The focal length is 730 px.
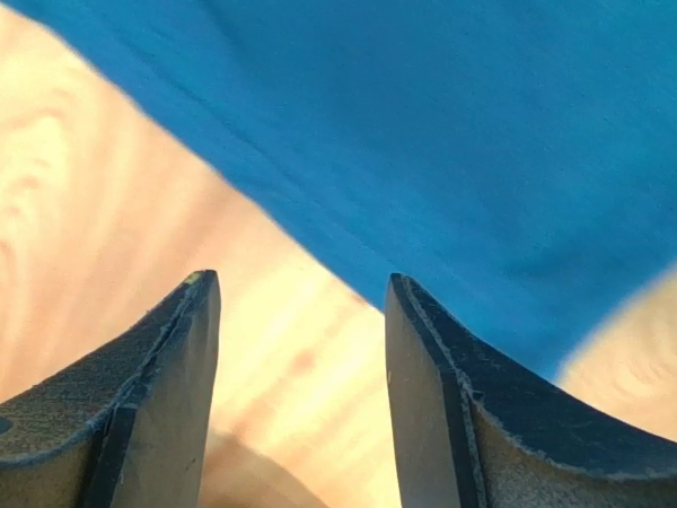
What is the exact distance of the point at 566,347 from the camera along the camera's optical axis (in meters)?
0.244

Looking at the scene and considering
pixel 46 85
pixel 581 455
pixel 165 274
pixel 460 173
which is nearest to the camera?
pixel 581 455

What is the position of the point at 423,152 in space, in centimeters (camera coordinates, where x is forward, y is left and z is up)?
(22.7, -2.6, 3.2)

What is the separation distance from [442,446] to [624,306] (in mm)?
165

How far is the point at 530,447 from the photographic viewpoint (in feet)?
0.231

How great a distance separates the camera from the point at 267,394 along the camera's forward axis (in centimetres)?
29.2

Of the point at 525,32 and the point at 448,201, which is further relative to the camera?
the point at 448,201

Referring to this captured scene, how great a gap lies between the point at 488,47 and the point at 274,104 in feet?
0.226

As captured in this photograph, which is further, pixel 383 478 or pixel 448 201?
pixel 383 478

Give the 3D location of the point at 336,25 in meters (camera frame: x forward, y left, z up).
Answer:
(0.215, 0.001, 0.068)

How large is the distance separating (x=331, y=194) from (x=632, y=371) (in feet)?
0.372

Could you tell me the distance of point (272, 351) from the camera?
282mm

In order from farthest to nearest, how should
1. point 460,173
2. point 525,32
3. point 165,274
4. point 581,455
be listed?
1. point 165,274
2. point 460,173
3. point 525,32
4. point 581,455

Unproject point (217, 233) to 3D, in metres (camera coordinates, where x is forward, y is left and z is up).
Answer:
(0.263, 0.044, 0.008)

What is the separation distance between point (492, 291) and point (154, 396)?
0.172 meters

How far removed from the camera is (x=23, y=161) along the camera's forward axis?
0.272 meters

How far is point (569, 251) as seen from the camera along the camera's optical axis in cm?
22.9

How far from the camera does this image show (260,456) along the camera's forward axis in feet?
1.016

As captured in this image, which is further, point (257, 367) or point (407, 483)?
point (257, 367)

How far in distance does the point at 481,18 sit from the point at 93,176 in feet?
0.491

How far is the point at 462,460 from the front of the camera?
0.077 metres

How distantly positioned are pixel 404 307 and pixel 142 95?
0.156 m

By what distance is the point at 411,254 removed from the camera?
0.803 feet
